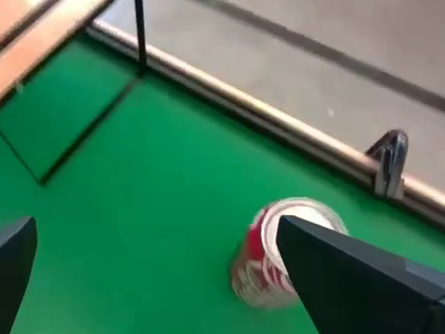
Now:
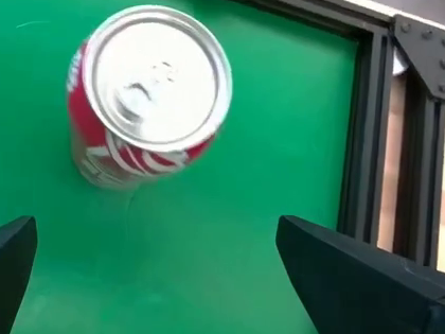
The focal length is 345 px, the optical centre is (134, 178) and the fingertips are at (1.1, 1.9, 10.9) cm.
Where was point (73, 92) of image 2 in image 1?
[252, 229]
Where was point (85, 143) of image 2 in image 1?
[248, 258]
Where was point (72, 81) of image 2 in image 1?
[254, 223]
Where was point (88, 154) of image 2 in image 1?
[247, 265]
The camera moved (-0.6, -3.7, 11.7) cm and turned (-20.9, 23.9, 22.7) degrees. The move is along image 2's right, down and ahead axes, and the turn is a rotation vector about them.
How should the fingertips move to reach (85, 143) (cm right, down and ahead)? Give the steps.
Match in image 1: (248, 258)
Lens distortion: small
Without the rotation = (248, 258) rotated by (20.9, -23.9, -22.7) degrees = (98, 111)
Parallax in y = 111 - 143 = -32 px
Pixels from centre = 111 - 178 = -67 px
Depth = (focal length × move down - pixels from centre × move ahead) / parallax = (345 × (-3.7) - (-67) × 11.7) / (-32) = (-1276.5 - (-783.9)) / (-32) = -492.6 / (-32) = 15.4 cm
Right of the camera = (x - centre x) × depth / focal length = (85 - 134) × 15.4 / 345 = -2.2 cm
Down from the camera = (y - centre y) × depth / focal length = (143 - 178) × 15.4 / 345 = -1.6 cm
Offset = (right, down, depth) - fingertips = (-2.2, -1.6, 15.4) - (1.1, 1.9, 10.9) = (-3.3, -3.5, 4.5) cm
Is that point where the fingertips would close? no
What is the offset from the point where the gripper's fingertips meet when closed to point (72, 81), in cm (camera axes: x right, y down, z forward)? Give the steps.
Match in image 1: (254, 223)
Lens distortion: small
Without the rotation = (254, 223) rotated by (20.9, -23.9, -22.7) degrees = (92, 77)
Parallax in x = 92 - 72 = 20 px
Pixels from centre = 92 - 134 = -42 px
Depth = (focal length × move right - pixels from centre × move ahead) / parallax = (345 × (-0.6) - (-42) × 11.7) / 20 = (-207 - (-491.4)) / 20 = 284.4 / 20 = 14.2 cm
Right of the camera = (x - centre x) × depth / focal length = (72 - 134) × 14.2 / 345 = -2.6 cm
Down from the camera = (y - centre y) × depth / focal length = (81 - 178) × 14.2 / 345 = -4.0 cm
Offset = (right, down, depth) - fingertips = (-2.6, -4.0, 14.2) - (1.1, 1.9, 10.9) = (-3.7, -5.9, 3.3) cm
Is that point where the fingertips would close? no
